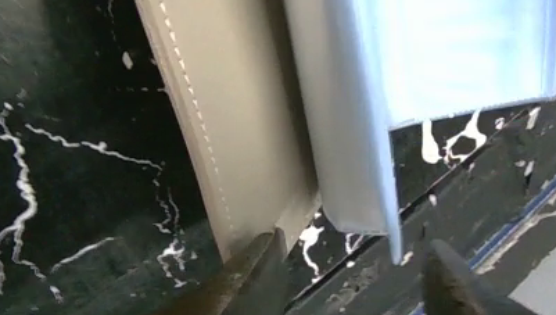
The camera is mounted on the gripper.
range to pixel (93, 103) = 151 mm.
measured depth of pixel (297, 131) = 161 mm.
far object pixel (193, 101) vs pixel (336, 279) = Pixel (336, 279).
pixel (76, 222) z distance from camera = 161 mm.
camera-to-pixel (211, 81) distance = 126 mm.
